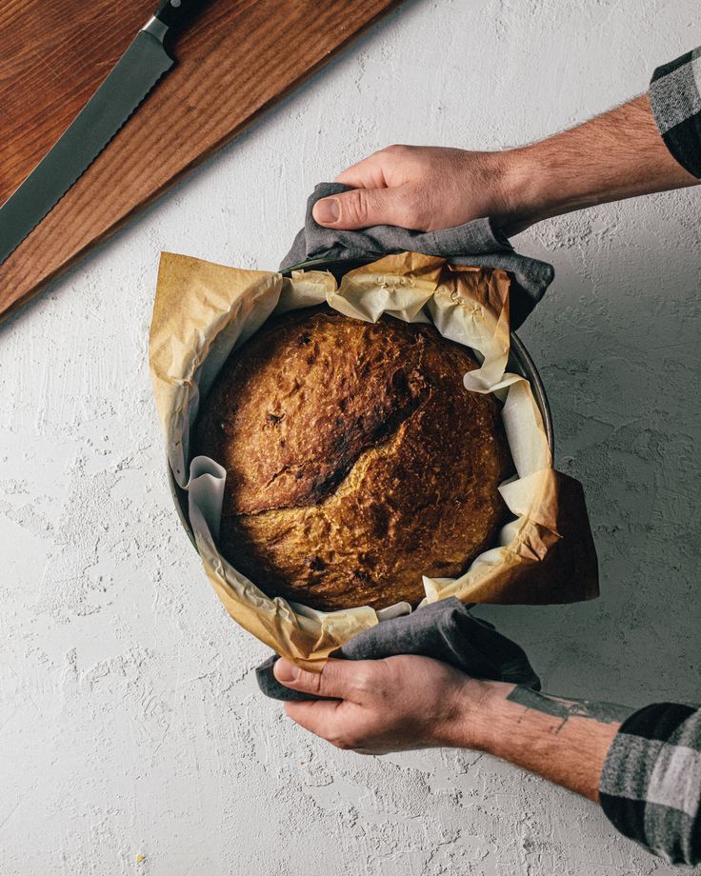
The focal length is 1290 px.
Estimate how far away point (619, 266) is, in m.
0.97
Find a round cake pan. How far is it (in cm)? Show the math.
Position in the image: (513, 367)
Opposite edges: (168, 467), (522, 347)
Size in pixels = √((522 − 168)² + (467 − 347)²) = 374 px
Physical size ≈ 24.2 cm
Depth = focal length × physical size / size in pixels = 1290 × 24.2 / 374 = 83.5 cm
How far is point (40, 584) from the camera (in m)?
1.02
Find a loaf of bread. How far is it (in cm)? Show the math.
Position in the image: (353, 458)
Opposite edges: (225, 367), (482, 549)
Size in pixels = √((482 − 225)² + (549 − 367)²) = 315 px
Physical size ≈ 20.7 cm
Depth = focal length × physical size / size in pixels = 1290 × 20.7 / 315 = 84.8 cm
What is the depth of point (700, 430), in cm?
95.9
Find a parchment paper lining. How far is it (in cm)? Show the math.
Position in the image: (363, 294)
Opposite edges: (157, 313), (553, 527)
Size in pixels = √((553 − 157)² + (527 − 313)²) = 450 px
Physical size ≈ 29.6 cm
Depth = focal length × physical size / size in pixels = 1290 × 29.6 / 450 = 84.9 cm
